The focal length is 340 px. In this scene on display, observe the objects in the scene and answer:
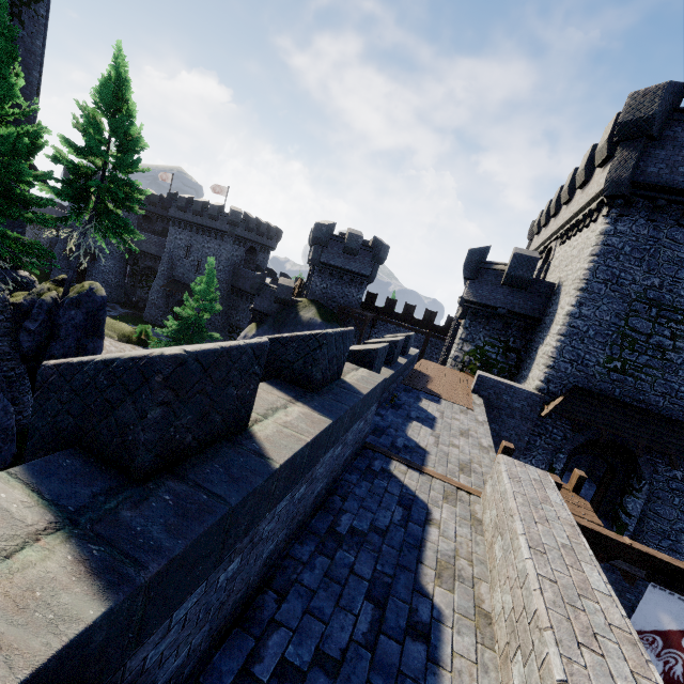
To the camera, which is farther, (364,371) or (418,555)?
(364,371)

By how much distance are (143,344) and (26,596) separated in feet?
115

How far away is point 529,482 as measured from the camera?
5.98m

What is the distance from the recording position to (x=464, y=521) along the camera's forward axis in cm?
612

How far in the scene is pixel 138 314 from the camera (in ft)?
159

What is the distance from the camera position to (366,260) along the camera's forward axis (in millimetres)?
30844

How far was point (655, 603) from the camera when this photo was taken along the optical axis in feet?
19.6

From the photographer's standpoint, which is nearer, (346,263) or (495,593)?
(495,593)

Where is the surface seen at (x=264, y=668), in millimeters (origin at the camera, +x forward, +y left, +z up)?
(3066, 695, -2927)

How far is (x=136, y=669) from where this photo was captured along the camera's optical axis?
2021mm

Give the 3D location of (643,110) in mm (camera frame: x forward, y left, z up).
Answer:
(13117, -11580, 8875)

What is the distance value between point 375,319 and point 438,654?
29934 millimetres

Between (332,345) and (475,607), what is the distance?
3.95 metres

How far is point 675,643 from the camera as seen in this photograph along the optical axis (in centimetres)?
591

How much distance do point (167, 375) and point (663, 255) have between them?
61.0 ft

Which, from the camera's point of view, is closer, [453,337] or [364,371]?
[364,371]

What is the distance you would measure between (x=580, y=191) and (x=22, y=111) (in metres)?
27.1

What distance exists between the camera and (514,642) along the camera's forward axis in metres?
3.51

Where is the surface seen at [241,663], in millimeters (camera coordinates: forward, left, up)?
(3041, 898, -2856)

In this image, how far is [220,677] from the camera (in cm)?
291

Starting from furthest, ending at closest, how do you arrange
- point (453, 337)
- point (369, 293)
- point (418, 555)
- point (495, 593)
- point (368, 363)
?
1. point (369, 293)
2. point (453, 337)
3. point (368, 363)
4. point (418, 555)
5. point (495, 593)

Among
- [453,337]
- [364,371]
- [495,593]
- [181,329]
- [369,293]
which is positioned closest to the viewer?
[495,593]

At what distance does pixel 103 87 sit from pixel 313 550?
2364cm
